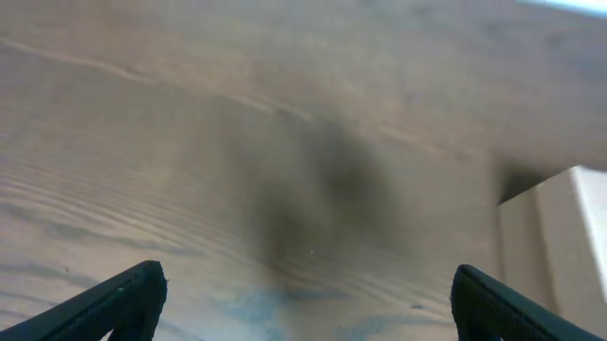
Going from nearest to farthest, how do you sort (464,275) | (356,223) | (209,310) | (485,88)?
(464,275)
(209,310)
(356,223)
(485,88)

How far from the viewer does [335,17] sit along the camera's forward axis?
45.5 cm

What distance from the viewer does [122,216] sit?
0.311 m

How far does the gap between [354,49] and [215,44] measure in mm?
192

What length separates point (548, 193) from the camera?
26.7 centimetres

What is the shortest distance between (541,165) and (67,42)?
0.626 meters

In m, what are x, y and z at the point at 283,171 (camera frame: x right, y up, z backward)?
(-0.026, -0.001, -0.344)

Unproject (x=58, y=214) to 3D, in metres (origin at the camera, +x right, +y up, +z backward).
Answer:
(-0.251, -0.044, -0.308)

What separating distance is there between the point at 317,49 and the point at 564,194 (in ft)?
1.063

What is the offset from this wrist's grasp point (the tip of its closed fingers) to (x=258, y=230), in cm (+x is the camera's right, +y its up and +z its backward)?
(-4.8, -2.7, -21.8)

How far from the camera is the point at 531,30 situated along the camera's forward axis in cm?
46.7

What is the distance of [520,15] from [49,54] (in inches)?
26.88

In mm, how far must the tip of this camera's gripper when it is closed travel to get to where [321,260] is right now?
216

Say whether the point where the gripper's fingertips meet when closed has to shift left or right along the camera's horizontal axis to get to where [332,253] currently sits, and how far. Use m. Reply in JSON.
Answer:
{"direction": "right", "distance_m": 0.026}

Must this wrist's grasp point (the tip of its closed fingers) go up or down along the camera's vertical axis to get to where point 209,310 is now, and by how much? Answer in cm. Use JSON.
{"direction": "down", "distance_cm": 9.3}

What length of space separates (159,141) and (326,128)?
194mm

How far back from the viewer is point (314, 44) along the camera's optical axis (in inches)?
16.96

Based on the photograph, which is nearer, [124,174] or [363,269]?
[363,269]

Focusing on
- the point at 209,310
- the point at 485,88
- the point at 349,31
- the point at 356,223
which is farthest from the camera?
the point at 349,31

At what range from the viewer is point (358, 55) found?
425 mm

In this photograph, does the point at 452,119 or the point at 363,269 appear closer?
the point at 363,269

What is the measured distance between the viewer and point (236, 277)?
29.3 centimetres

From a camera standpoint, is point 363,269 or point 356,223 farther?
point 356,223

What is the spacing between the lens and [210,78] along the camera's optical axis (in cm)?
39.5

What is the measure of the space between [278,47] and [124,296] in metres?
0.399

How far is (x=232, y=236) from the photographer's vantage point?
309 mm

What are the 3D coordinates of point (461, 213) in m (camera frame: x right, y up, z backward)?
(0.168, -0.046, -0.334)
